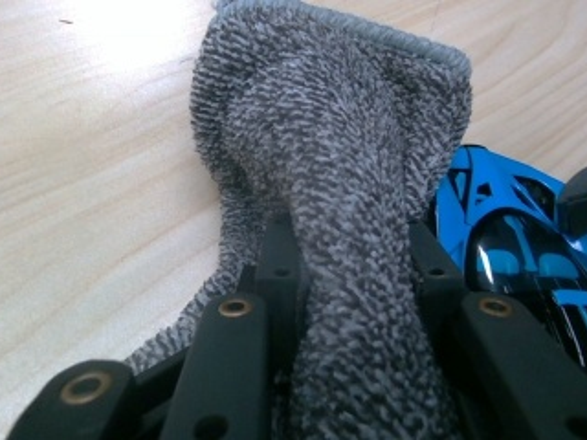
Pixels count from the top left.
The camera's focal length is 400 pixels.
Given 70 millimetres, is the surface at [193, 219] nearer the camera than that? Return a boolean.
False
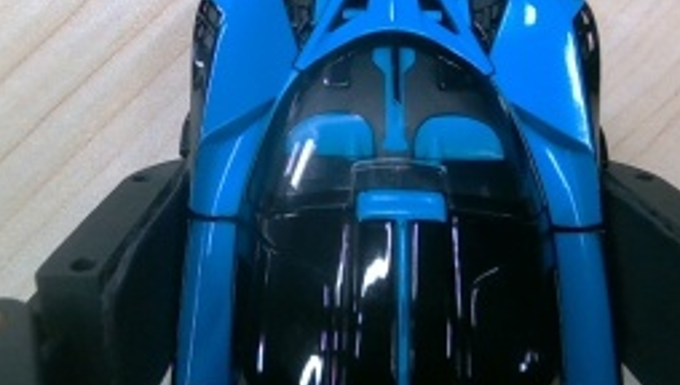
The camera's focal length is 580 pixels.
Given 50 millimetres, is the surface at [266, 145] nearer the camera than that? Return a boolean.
False
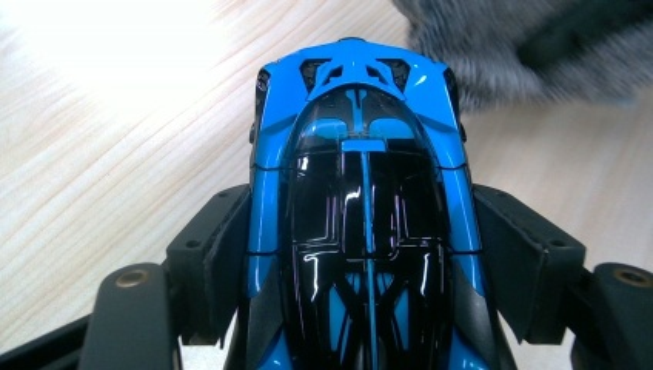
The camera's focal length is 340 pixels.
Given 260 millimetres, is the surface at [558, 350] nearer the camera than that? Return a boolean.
True
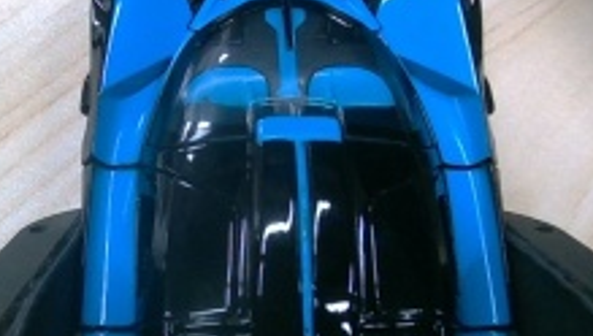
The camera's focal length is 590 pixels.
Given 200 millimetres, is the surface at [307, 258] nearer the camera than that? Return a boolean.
True
